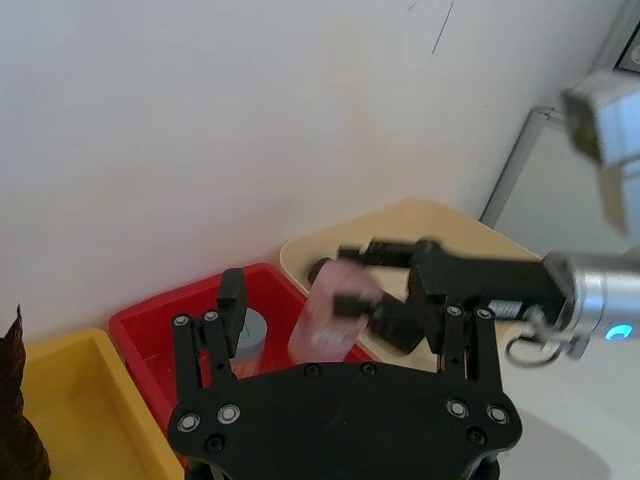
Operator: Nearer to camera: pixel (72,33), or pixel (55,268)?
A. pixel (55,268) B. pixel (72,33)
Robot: B. pixel (72,33)
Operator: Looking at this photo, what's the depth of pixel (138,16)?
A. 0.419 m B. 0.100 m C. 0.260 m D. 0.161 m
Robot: C. 0.260 m
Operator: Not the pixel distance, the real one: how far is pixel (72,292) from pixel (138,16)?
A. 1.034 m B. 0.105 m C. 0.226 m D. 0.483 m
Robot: C. 0.226 m
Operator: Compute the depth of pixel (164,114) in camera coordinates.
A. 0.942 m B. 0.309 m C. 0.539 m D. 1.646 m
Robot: B. 0.309 m
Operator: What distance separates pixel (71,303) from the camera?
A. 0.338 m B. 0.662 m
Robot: A. 0.338 m
